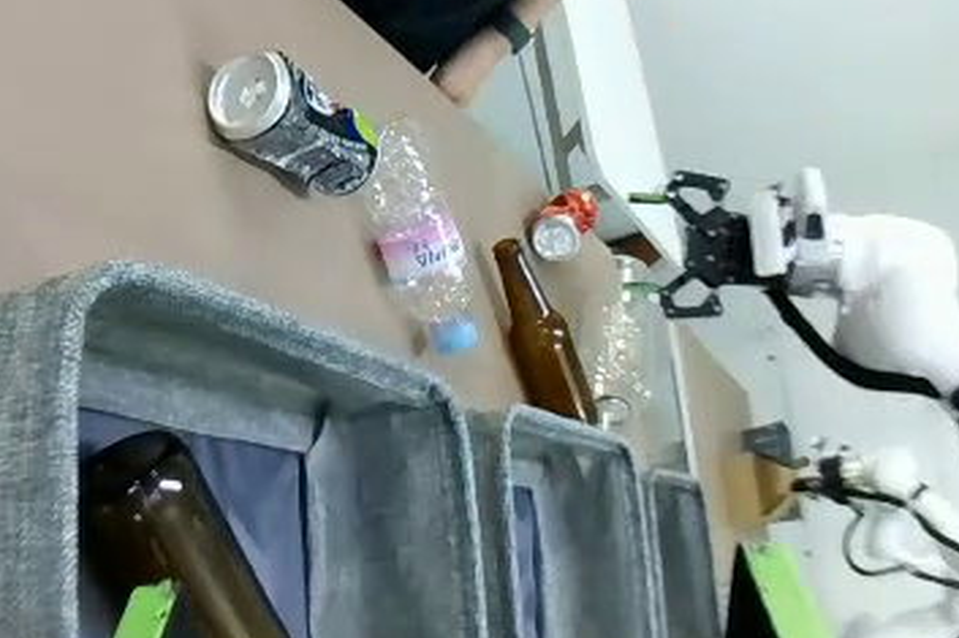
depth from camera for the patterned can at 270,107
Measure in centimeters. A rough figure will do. Depth: 50 centimeters.
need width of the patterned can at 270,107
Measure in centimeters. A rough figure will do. 5 centimeters or so.
